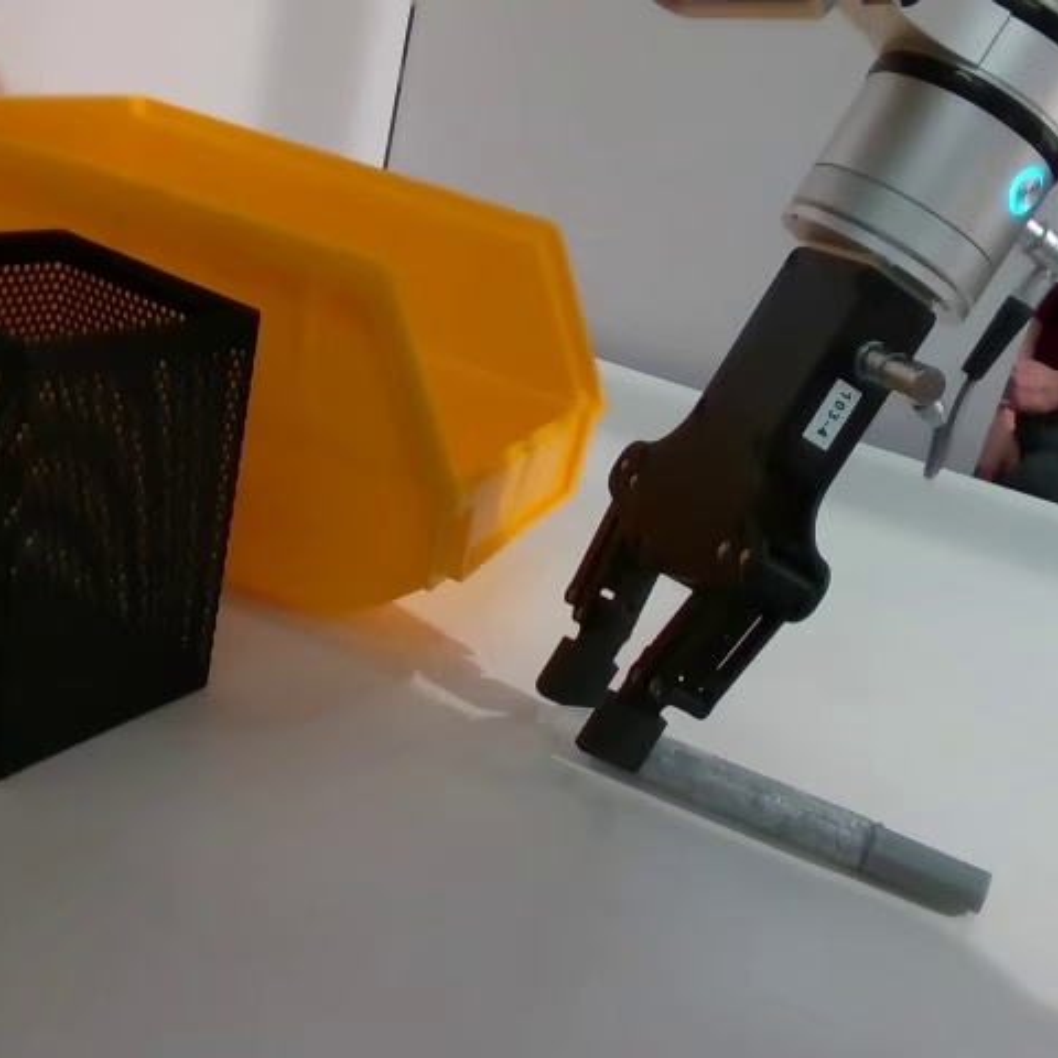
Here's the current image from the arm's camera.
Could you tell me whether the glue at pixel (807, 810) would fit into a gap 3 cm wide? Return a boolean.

True

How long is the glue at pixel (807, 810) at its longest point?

About 9.6 cm.

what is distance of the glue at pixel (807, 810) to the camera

37.0 cm or so.

